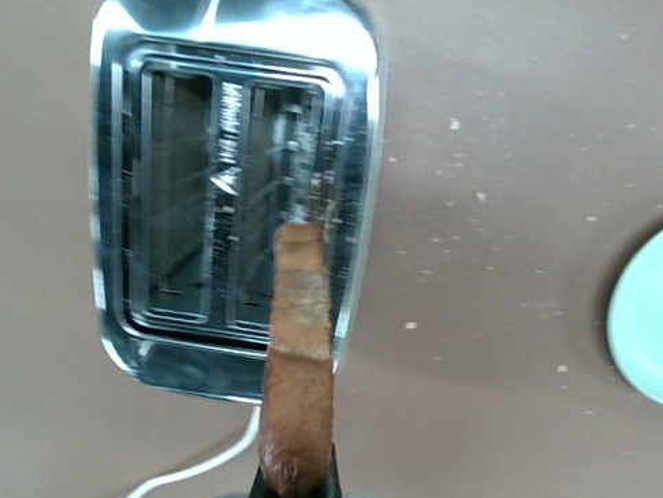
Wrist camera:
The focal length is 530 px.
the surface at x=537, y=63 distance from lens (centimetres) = 42.5
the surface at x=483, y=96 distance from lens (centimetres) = 43.5
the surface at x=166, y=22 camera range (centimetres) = 26.3
